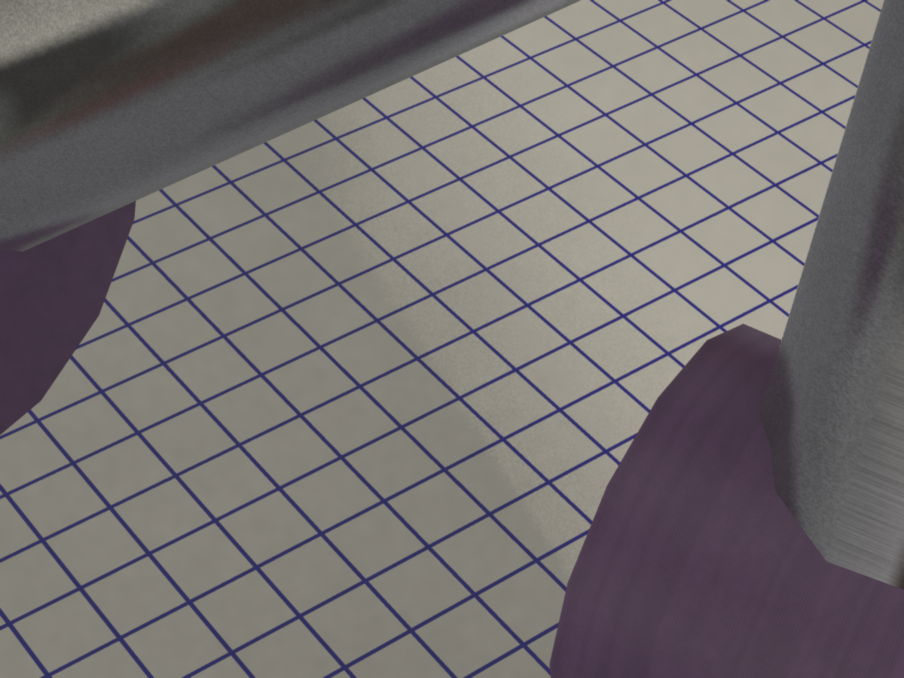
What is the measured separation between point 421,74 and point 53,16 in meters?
0.543

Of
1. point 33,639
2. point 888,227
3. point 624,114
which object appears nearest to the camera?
point 888,227

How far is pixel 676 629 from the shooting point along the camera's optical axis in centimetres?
37.2

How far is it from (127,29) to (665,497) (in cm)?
13.1

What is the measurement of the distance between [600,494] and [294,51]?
376mm

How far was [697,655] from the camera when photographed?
1.216ft

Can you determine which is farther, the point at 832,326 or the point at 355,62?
the point at 832,326

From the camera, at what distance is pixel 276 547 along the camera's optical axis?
2.165 feet

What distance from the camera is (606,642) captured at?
1.250ft

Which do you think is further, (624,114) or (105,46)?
(624,114)

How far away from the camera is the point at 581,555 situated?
1.246 feet

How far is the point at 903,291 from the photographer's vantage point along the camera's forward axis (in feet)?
1.121

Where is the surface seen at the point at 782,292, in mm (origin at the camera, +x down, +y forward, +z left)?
(-17, 759, -122)

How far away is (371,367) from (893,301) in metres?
0.394

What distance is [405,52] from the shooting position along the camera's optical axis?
1.086 ft

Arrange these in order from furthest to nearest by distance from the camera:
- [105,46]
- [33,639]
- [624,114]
[624,114] → [33,639] → [105,46]

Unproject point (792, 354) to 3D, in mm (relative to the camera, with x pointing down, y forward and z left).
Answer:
(3, 369, -61)

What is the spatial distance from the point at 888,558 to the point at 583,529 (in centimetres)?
31.4

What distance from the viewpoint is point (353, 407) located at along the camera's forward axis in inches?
27.89

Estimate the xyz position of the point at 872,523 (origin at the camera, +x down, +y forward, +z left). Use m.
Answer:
(0.032, 0.357, -0.073)

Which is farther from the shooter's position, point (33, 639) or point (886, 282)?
point (33, 639)

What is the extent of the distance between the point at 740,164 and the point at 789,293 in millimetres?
79

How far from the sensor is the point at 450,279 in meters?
0.760
